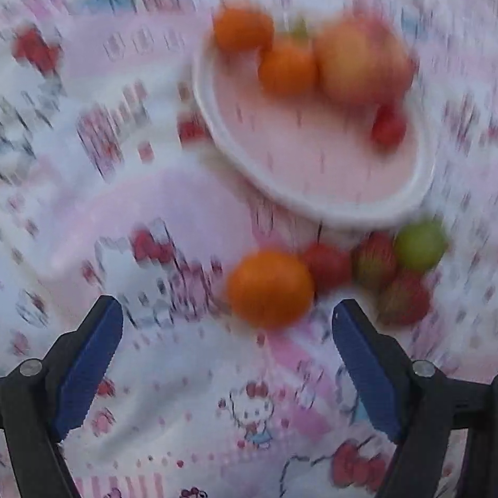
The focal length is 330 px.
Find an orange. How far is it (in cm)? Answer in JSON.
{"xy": [269, 288], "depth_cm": 15.3}
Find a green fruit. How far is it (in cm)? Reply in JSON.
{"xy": [421, 243], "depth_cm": 17.3}
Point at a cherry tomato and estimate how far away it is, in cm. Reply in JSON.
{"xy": [330, 267], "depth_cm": 17.4}
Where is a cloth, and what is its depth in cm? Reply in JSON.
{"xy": [35, 165], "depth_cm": 17.3}
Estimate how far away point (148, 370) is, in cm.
14.9
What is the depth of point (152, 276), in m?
0.162
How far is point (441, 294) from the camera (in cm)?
19.7
